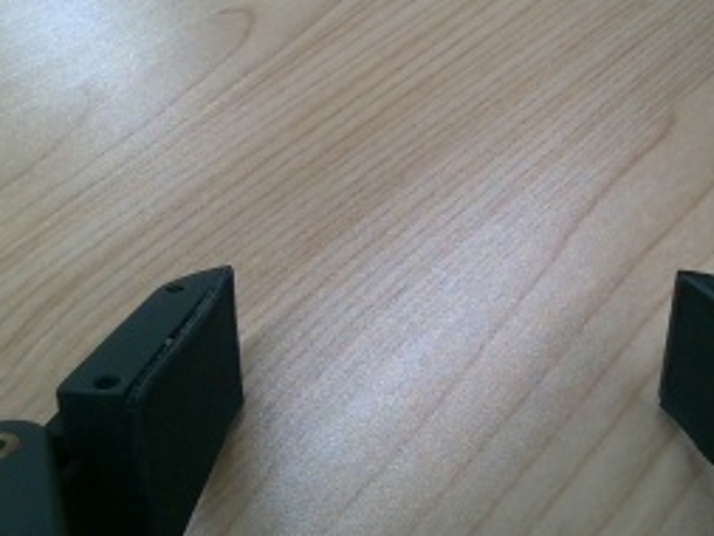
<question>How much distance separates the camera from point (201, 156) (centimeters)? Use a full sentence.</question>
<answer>Point (201, 156) sits 13.1 cm from the camera.</answer>
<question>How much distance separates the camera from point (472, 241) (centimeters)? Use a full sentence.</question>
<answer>Point (472, 241) sits 11.9 cm from the camera.</answer>
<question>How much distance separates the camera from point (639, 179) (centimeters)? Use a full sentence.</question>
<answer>Point (639, 179) sits 12.6 cm from the camera.</answer>
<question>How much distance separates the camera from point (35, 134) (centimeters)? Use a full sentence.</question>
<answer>Point (35, 134) sits 13.5 cm from the camera.</answer>
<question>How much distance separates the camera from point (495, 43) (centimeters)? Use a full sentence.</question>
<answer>Point (495, 43) sits 14.8 cm from the camera.</answer>
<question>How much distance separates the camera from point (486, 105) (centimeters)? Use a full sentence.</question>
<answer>Point (486, 105) sits 13.7 cm from the camera.</answer>
